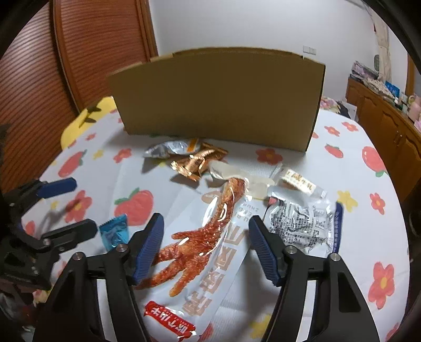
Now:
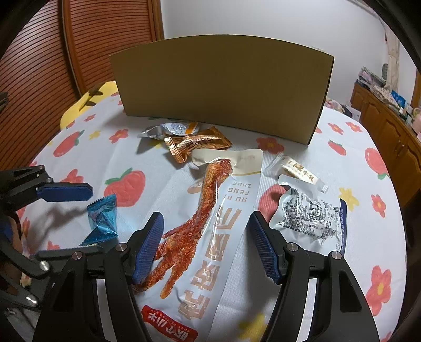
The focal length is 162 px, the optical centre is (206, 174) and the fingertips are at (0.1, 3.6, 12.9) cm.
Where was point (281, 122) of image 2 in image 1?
[278, 133]
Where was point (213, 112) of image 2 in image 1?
[212, 128]
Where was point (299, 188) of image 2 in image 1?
[290, 198]
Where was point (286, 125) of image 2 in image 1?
[283, 135]
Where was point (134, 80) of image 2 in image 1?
[133, 99]
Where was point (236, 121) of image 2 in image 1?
[236, 135]
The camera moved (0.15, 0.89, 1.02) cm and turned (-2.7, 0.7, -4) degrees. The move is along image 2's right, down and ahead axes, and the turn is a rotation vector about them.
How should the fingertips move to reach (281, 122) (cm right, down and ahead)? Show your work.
In image 1: (278, 133)
Lens distortion: too large to triangulate
Estimated depth ~ 17.6 cm
Right of the camera ~ 9.1 cm
Down from the camera ~ -6.3 cm
From the fingertips = (right, down, depth) - fingertips = (9.1, -6.3, 17.6) - (0.1, 3.6, 12.9) = (9.0, -9.9, 4.7) cm
Is that point where the fingertips would close? no
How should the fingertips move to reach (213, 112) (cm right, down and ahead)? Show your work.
In image 1: (212, 128)
Lens distortion: small
Without the rotation = (212, 128) rotated by (2.7, -0.7, 4) degrees = (214, 120)
Parallax in y = 120 - 112 = 8 px, too small to triangulate
Estimated depth ~ 20.2 cm
Right of the camera ~ 0.9 cm
Down from the camera ~ -8.0 cm
From the fingertips = (right, down, depth) - fingertips = (0.9, -8.0, 20.2) - (0.1, 3.6, 12.9) = (0.8, -11.6, 7.3) cm
Is that point where the fingertips would close? no
